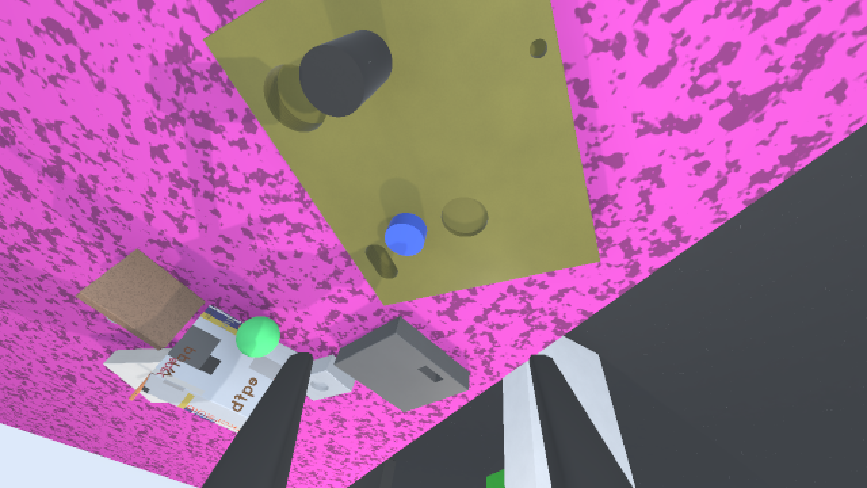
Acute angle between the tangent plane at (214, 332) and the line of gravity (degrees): 0
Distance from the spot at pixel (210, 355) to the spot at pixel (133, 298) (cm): 8.2
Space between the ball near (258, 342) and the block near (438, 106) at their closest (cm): 13.1
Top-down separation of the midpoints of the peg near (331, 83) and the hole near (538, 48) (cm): 8.6
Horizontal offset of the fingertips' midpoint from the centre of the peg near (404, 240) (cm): 4.6
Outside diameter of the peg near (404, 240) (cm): 2.7
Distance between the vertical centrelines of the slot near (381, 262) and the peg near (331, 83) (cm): 13.7
